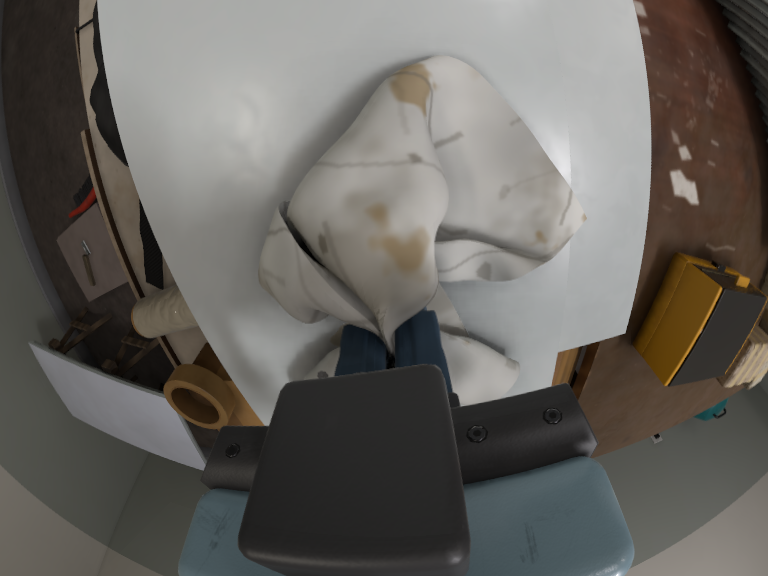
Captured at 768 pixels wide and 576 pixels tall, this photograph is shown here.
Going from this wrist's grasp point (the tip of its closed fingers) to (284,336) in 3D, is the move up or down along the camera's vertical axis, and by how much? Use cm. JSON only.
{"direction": "down", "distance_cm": 1.9}

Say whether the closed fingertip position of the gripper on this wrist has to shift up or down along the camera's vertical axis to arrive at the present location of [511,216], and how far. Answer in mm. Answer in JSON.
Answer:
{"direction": "up", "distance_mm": 42}

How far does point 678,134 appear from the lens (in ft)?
0.690

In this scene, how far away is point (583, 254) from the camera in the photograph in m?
0.248

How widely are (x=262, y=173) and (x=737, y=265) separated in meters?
0.655

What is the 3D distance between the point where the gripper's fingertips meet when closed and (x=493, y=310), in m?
0.055

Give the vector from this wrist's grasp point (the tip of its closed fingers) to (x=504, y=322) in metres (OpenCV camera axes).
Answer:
(0.062, 0.010, 0.010)

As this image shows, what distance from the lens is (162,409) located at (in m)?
0.950

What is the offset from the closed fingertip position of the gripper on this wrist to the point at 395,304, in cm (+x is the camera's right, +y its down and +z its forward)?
(-0.2, -0.4, -6.3)

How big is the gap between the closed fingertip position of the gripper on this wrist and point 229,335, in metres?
0.102

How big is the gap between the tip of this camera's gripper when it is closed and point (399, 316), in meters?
0.060

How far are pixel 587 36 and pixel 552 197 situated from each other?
0.175 metres

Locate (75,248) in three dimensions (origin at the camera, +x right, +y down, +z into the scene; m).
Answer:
(-1.565, -0.200, 1.054)

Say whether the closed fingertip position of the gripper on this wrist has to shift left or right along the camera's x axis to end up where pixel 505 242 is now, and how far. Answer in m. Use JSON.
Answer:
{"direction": "right", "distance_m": 0.053}

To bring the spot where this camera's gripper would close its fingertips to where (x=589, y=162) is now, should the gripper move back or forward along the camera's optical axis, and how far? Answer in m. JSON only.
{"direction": "forward", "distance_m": 0.049}

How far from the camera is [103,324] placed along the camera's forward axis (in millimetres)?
1239

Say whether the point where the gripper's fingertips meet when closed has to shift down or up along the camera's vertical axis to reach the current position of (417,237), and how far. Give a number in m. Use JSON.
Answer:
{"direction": "up", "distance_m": 0.024}

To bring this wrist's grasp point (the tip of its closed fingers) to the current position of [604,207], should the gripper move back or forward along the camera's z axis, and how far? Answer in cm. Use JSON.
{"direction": "forward", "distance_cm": 6.7}

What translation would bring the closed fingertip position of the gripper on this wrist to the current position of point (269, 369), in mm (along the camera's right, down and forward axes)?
(-78, 43, 30)

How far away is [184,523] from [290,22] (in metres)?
2.385
